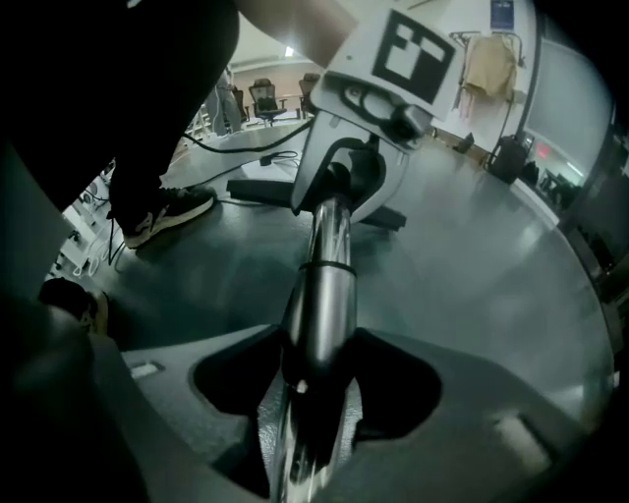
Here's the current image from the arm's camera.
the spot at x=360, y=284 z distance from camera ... 19.4cm.
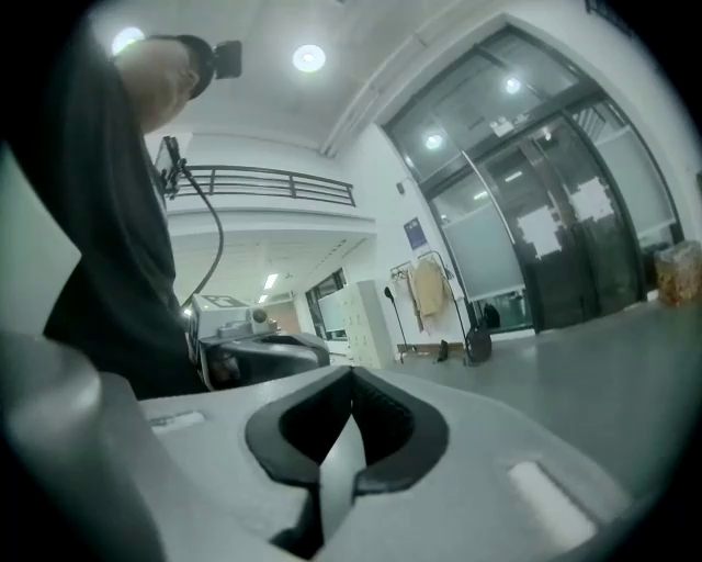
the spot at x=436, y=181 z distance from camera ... 227.0cm.
